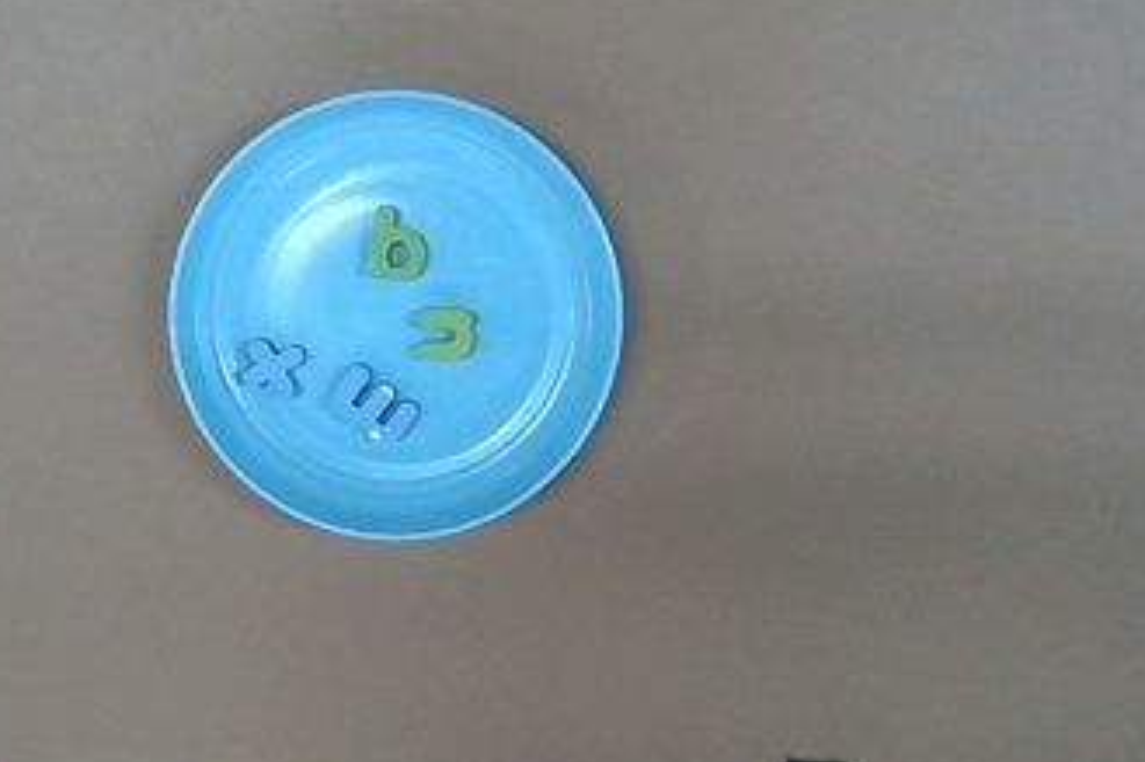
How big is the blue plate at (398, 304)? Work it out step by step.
Actual size ≈ 19.8 cm
Edge pixels: (172, 314), (621, 314)
Size in pixels = 621 - 172 = 449 px
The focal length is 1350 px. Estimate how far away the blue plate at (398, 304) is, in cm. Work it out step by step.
Distance = focal length · actual size / size in pixels = 1350 · 19.8 / 449 = 59.5 cm
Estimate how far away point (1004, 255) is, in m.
0.628
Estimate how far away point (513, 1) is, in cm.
60.6
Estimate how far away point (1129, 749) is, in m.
0.660
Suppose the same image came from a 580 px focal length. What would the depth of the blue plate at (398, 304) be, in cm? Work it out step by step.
Distance = focal length · actual size / size in pixels = 580 · 19.8 / 449 = 25.6 cm
